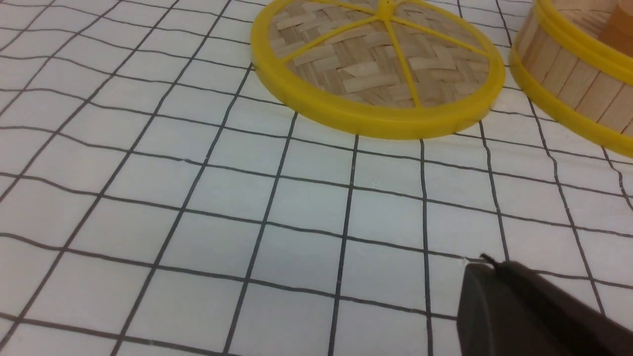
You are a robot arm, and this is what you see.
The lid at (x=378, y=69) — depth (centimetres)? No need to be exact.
Approximately 34 cm.
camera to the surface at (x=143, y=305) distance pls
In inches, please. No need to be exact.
Approximately 8 in.
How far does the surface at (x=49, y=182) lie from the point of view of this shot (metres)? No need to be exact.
Approximately 0.26 m.
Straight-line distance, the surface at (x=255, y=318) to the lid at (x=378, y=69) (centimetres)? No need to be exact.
Approximately 21 cm.
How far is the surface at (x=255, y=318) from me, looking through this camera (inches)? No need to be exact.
Approximately 8 in.
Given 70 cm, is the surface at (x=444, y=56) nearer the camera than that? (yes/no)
Yes.
